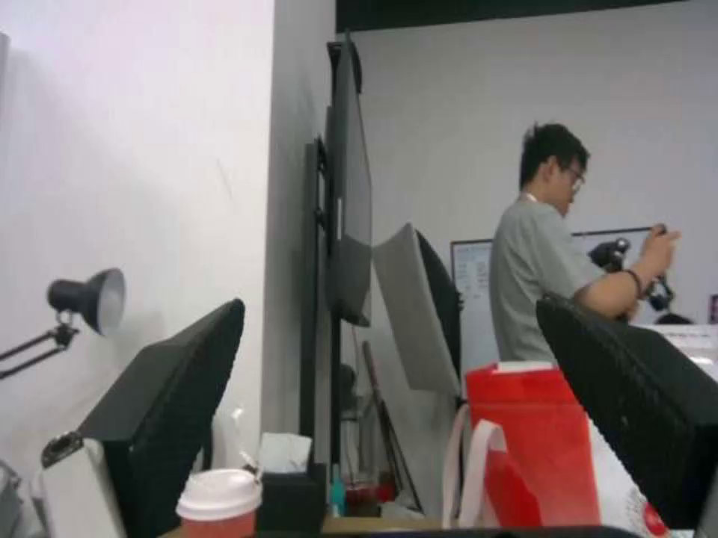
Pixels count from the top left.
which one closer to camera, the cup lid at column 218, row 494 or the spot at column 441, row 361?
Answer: cup lid at column 218, row 494
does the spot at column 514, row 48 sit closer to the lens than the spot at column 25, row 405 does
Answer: no
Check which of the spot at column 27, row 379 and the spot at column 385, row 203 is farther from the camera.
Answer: spot at column 385, row 203
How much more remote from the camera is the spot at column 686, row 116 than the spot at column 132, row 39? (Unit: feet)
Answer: 7.5
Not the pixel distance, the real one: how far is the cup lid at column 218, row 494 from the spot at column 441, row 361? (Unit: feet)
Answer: 5.4
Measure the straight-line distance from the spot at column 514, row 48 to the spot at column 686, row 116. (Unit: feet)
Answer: 5.4
